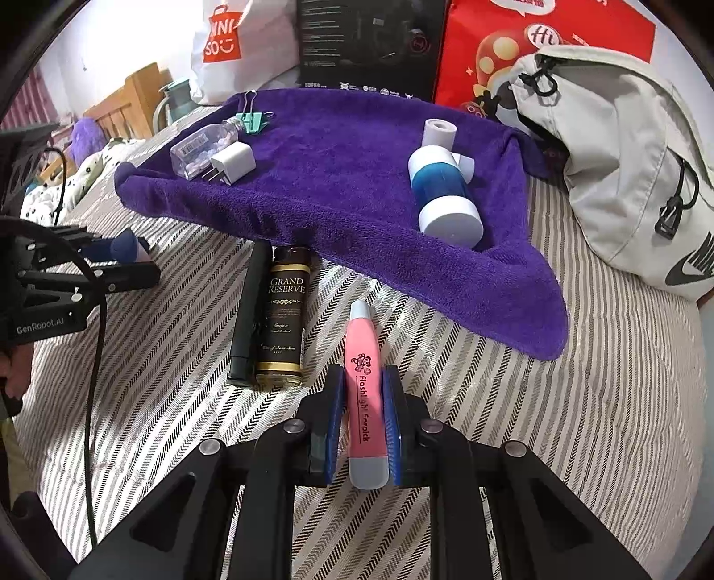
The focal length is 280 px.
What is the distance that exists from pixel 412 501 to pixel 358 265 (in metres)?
0.122

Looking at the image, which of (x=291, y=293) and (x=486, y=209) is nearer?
(x=291, y=293)

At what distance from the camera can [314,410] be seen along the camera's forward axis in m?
0.085

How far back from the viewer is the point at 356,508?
94 mm

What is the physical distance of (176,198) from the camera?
0.520ft

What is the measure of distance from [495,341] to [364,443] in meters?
0.086

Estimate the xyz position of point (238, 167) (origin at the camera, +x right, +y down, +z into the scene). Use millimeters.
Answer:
(-102, -112, 189)

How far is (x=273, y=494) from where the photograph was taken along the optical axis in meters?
0.049

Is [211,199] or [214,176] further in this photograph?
[214,176]

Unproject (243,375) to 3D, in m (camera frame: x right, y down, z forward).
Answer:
(-0.051, 0.031, 0.107)

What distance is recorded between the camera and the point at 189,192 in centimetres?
14.9

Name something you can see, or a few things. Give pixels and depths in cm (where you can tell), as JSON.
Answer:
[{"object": "grey backpack", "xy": [625, 156]}, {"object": "pink flashlight earpick", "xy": [363, 370], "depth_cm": 11.5}, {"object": "purple towel", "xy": [335, 179], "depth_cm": 19.5}, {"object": "slim black stick", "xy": [250, 312], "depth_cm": 12.4}, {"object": "black Grand Reserve box", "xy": [284, 317], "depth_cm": 13.0}]

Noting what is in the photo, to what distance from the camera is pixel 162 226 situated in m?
0.182

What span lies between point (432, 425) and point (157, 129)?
66.3 cm

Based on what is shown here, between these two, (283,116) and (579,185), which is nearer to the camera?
(579,185)

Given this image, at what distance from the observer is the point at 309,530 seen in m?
0.087

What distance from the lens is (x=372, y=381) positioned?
0.113 metres

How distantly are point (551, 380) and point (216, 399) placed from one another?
0.585 feet
